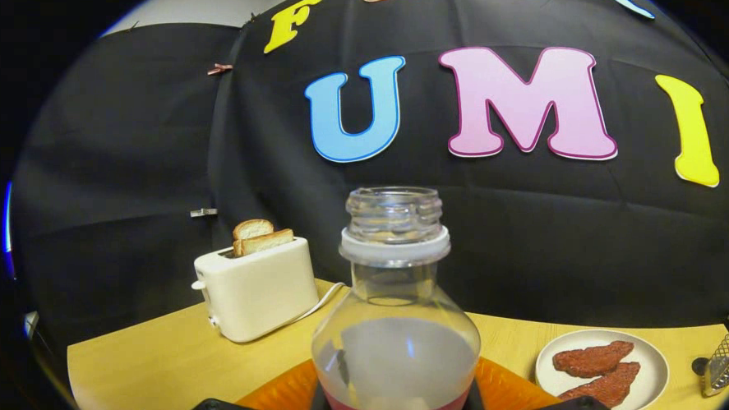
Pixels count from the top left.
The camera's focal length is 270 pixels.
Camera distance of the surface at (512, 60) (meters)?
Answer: roughly 0.412m
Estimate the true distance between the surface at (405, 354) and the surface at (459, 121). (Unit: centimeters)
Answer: roughly 51.9cm
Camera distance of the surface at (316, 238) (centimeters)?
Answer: roughly 73.4cm
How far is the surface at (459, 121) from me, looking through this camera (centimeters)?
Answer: roughly 49.1cm
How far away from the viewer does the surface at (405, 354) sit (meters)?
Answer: roughly 0.070m
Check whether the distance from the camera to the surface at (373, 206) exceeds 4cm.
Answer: yes
